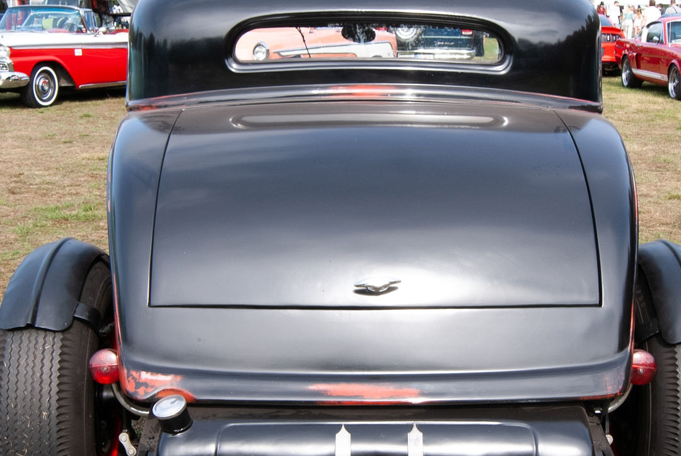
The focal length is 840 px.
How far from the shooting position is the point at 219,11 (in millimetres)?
2879

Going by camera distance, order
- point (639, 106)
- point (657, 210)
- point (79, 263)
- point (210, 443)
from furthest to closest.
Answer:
point (639, 106)
point (657, 210)
point (79, 263)
point (210, 443)

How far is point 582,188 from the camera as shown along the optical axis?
2191 mm

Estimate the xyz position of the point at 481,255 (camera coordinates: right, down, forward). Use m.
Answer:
(0.35, 0.07, 2.06)

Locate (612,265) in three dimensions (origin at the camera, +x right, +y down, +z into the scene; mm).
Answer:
(675, 92, 2056)

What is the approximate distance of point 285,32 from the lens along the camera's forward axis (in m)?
3.73

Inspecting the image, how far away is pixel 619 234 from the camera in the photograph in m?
2.10

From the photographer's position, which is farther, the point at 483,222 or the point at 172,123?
the point at 172,123

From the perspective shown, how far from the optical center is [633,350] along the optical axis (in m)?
2.09

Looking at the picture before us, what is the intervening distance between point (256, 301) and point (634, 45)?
15114mm

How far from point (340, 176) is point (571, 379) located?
2.59 ft

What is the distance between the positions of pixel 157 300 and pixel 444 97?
1245mm

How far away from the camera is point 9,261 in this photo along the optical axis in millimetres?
5332

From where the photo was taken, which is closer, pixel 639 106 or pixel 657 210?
pixel 657 210

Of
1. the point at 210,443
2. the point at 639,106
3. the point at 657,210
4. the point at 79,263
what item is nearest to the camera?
the point at 210,443

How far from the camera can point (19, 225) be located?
6229mm

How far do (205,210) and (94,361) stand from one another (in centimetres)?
49

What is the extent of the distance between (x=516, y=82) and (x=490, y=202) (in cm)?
88

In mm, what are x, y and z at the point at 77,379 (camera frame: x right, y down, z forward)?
(-686, 396, 2212)

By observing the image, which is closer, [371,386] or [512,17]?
[371,386]

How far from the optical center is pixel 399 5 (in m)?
2.87

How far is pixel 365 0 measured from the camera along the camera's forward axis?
114 inches

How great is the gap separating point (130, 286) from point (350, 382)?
1.94 ft
